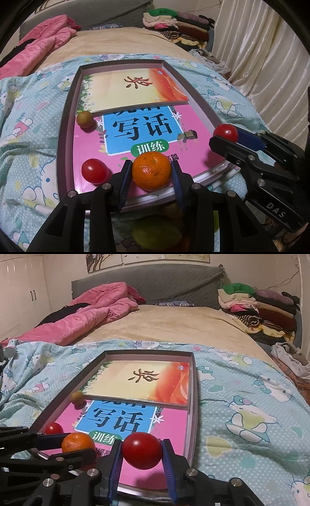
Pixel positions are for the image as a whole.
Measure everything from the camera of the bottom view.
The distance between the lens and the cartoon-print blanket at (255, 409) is 19.3cm.
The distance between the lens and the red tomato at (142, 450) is 9.6cm.
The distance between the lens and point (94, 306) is 124.5cm.
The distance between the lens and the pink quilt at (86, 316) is 71.2cm.
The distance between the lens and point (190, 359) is 33.3cm.
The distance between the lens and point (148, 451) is 9.6cm.
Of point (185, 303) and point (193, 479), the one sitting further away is point (185, 303).
